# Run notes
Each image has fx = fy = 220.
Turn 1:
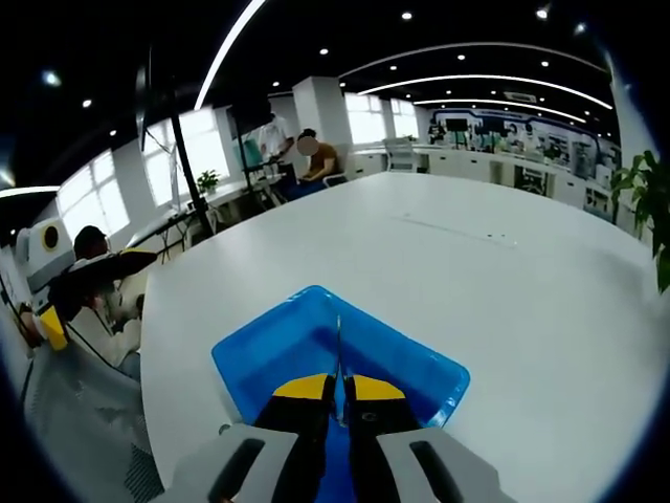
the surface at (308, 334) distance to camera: 224mm
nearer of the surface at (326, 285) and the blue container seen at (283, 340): the blue container seen at (283, 340)
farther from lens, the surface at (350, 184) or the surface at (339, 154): the surface at (339, 154)
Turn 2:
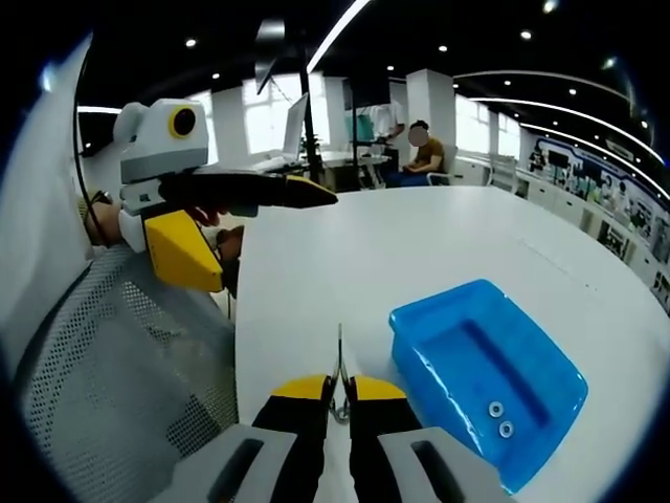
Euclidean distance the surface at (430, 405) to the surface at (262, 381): 143mm
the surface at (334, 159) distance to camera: 1952mm
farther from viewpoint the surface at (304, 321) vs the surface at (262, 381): the surface at (304, 321)
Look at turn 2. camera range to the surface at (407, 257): 338mm
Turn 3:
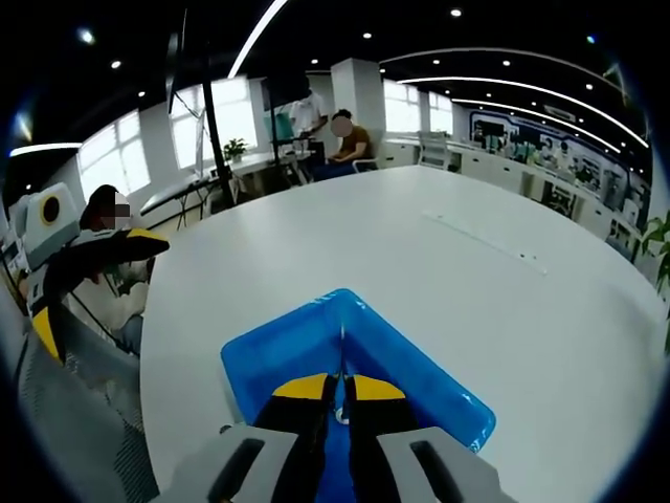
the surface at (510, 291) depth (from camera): 237mm
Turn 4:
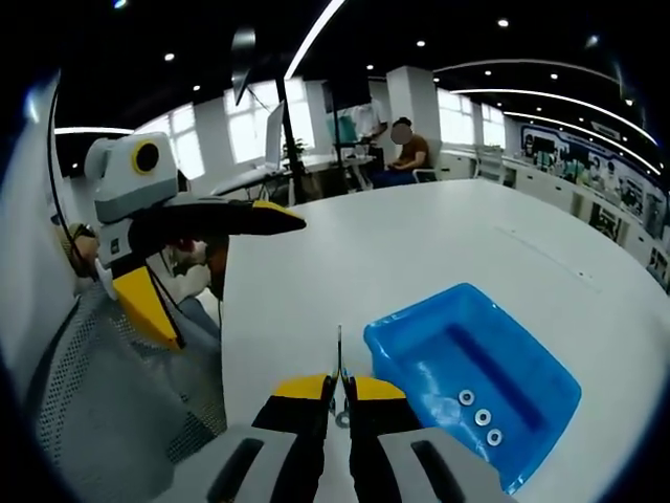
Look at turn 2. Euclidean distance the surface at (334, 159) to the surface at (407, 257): 1928mm
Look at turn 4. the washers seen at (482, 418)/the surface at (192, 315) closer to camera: the washers seen at (482, 418)
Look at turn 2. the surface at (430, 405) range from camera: 131mm
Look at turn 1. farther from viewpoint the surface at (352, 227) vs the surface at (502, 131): the surface at (502, 131)
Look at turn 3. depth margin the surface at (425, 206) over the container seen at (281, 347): 318mm
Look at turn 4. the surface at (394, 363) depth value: 136mm
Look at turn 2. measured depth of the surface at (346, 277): 303mm
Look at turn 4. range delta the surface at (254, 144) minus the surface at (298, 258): 2985mm
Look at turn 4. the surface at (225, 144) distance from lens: 3175mm
